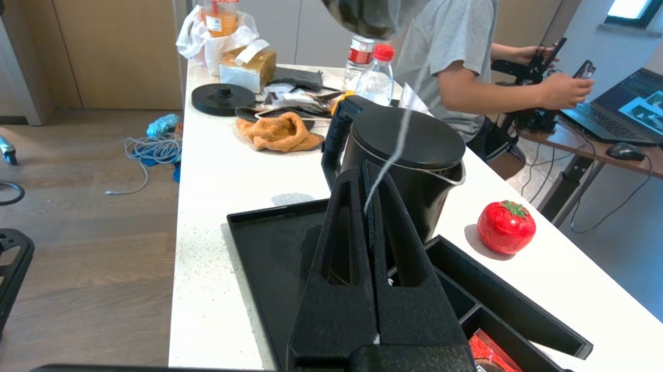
The point at (140, 225) has a depth from the camera of 158.3cm.
Measured from the camera, the black kettle located at (414, 156) is 31.9cm away.
Seen from the camera, the point at (43, 278) lies at a depth of 131.4cm.
Comparing the point at (221, 71) with the black tray located at (268, 247), the object at greater depth is the point at (221, 71).
